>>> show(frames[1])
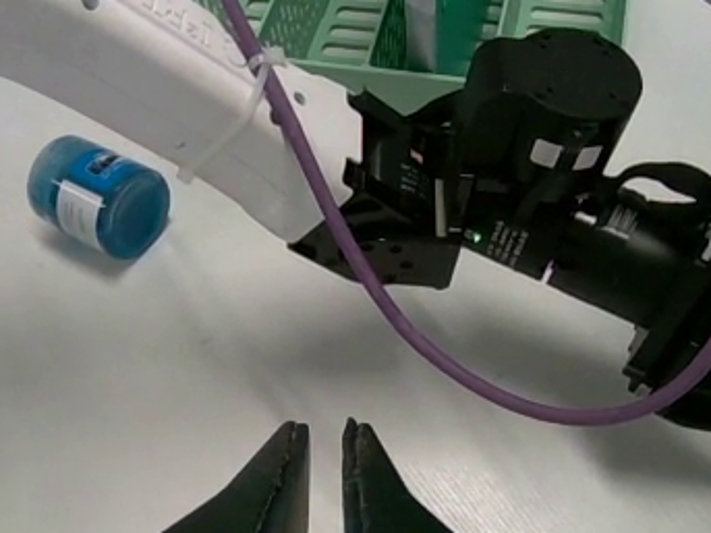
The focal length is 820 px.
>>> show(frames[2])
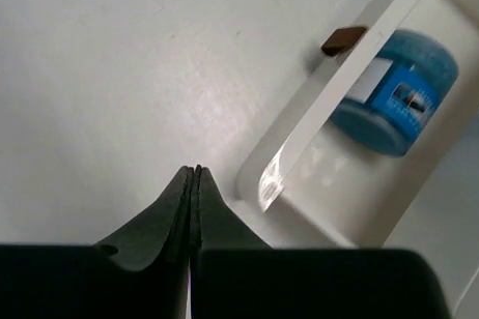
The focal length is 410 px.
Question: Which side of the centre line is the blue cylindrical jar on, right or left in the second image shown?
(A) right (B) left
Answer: (A) right

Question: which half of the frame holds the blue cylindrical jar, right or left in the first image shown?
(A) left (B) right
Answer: (A) left

